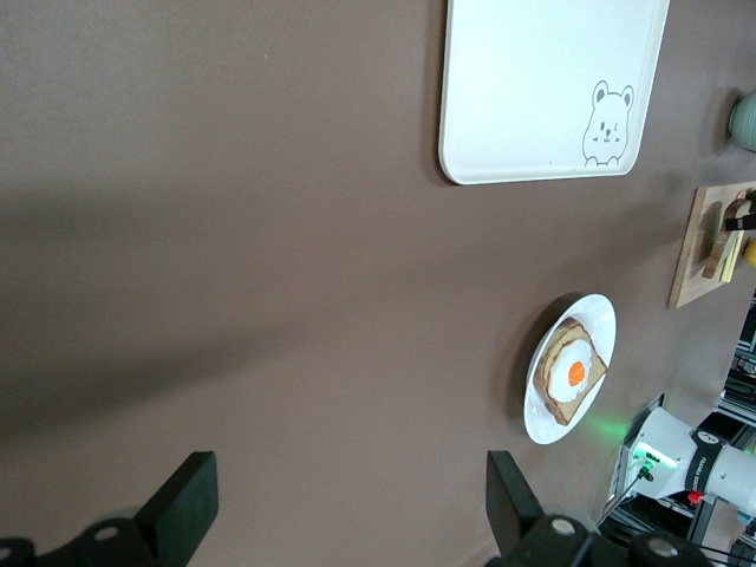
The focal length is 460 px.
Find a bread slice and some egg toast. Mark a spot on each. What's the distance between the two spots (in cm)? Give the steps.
Bread slice: at (571, 330), depth ≈ 60.5 cm
Egg toast: at (571, 369), depth ≈ 61.9 cm
Offset across the image ≈ 5.5 cm
Depth offset = 61.9 - 60.5 = 1.4 cm
Total distance = sqrt(offset across the image^2 + depth offset^2) = sqrt(5.5^2 + 1.4^2) = 5.7 cm
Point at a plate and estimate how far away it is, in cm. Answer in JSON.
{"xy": [594, 312], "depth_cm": 63.8}
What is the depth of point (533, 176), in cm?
49.6
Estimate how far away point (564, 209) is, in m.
0.56
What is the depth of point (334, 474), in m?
0.43
